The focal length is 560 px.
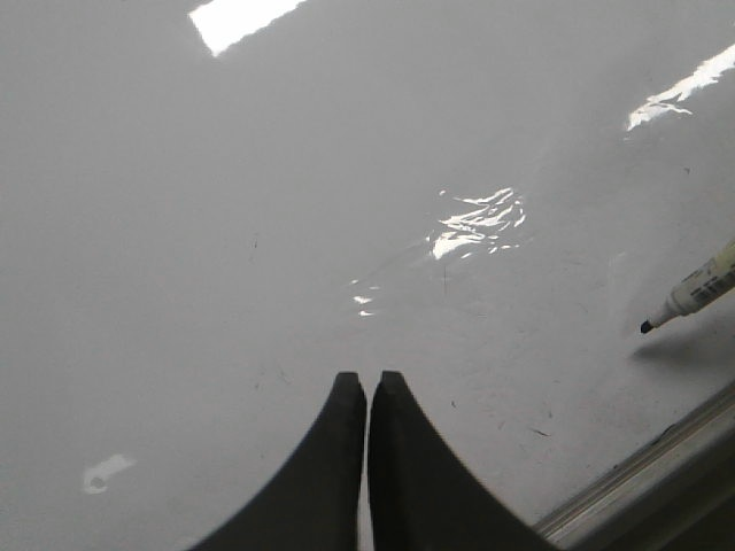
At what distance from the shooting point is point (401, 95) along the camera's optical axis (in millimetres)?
310

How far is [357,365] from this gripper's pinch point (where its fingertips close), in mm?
180

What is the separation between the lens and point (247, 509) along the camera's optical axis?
6.8 cm

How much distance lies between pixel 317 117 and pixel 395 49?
0.188ft

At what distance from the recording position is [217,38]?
0.315 m

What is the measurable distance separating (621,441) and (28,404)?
0.995 ft

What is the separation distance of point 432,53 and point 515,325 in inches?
6.07

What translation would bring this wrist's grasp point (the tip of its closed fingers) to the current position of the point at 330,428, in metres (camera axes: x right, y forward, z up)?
(-0.005, -0.028, 0.006)

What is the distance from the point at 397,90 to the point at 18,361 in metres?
0.244

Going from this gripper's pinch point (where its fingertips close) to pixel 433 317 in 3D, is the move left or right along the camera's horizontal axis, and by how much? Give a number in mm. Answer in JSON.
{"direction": "right", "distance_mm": 35}

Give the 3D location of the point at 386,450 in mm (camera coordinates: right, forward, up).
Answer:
(3, 85, -30)

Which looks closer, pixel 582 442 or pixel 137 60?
pixel 582 442

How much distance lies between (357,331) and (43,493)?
6.97 inches

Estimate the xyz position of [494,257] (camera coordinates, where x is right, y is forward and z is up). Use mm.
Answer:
(67, 300, -3)

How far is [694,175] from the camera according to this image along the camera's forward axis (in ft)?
1.000

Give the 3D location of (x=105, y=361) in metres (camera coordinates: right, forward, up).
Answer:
(-0.136, 0.294, -0.056)

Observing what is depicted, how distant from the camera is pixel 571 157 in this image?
1.004 ft

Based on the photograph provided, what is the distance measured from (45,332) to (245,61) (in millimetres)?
178

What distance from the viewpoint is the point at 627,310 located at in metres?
0.297

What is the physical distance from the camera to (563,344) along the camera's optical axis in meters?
0.295

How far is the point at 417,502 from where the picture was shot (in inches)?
2.74

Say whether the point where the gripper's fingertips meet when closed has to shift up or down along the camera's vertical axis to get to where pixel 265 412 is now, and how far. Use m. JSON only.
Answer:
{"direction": "down", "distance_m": 0.049}

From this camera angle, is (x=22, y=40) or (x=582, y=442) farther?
(x=22, y=40)

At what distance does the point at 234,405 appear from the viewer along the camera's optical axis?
0.292 meters
